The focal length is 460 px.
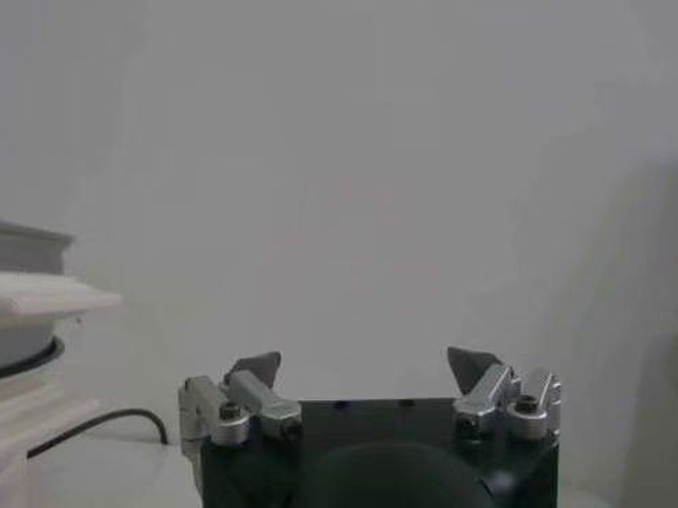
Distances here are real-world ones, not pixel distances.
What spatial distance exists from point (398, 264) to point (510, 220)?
149 millimetres

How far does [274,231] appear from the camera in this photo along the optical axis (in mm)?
542

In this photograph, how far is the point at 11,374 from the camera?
0.223m

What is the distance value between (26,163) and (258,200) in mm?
275

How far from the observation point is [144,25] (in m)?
0.553

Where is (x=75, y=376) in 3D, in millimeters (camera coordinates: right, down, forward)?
(-305, 141, 530)

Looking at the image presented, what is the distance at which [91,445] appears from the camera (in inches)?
19.61

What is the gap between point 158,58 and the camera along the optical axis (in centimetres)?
55.2

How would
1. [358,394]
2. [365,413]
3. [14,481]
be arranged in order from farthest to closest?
[358,394], [14,481], [365,413]

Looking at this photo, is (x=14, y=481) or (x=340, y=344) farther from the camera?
(x=340, y=344)

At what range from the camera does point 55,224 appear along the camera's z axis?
540mm

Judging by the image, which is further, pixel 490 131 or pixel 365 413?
pixel 490 131

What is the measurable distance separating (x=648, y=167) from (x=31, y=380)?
0.662m

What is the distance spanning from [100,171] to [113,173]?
16 millimetres

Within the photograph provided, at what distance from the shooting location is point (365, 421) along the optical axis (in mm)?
150

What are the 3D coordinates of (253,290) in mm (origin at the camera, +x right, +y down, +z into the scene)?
(-100, 43, 537)

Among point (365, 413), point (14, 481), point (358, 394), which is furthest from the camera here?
point (358, 394)

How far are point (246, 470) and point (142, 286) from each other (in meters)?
0.458

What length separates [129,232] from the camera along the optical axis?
540 mm

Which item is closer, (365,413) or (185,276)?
(365,413)

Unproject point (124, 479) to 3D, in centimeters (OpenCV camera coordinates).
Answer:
(-20.3, 21.4, 43.2)

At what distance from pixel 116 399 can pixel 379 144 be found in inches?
16.86

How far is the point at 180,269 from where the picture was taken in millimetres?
538
